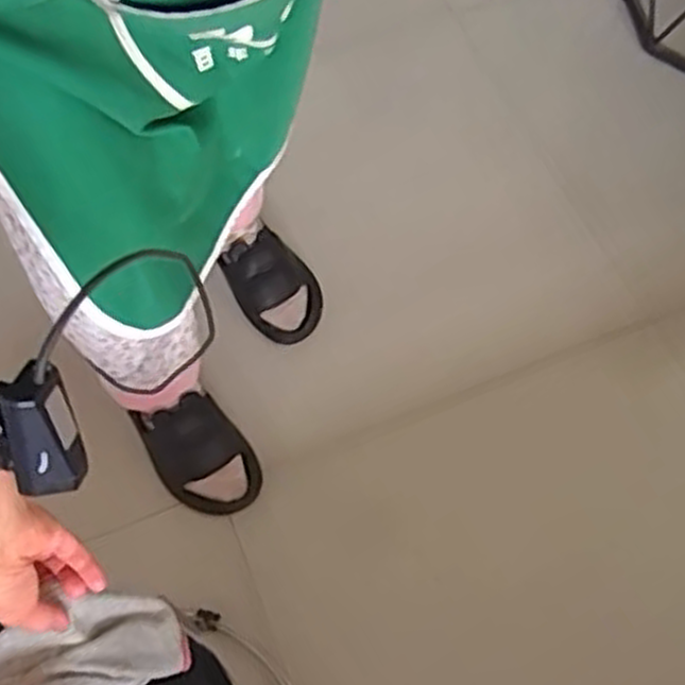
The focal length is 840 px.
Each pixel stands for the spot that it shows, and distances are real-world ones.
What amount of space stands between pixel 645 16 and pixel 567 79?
0.17 m

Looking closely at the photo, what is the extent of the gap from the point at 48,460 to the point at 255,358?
2.274 feet

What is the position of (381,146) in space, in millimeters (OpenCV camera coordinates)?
(62, -301, 1276)

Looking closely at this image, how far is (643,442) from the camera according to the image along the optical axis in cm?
105.8

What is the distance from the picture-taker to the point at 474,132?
1.27 metres

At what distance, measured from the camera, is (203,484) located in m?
0.93

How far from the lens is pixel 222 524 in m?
0.96

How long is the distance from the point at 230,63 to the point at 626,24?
959 mm

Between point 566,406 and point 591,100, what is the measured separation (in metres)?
0.49

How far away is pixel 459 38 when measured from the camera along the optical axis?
4.435 feet

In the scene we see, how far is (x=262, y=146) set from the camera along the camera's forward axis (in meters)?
0.77

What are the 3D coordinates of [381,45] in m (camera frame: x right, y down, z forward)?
(0.066, -0.487, 1.365)

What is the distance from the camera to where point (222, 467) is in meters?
0.95

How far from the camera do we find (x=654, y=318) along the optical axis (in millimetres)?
1092

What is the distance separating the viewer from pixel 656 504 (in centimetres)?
102.9

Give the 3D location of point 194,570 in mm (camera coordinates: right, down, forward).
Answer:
(-159, 248, 921)
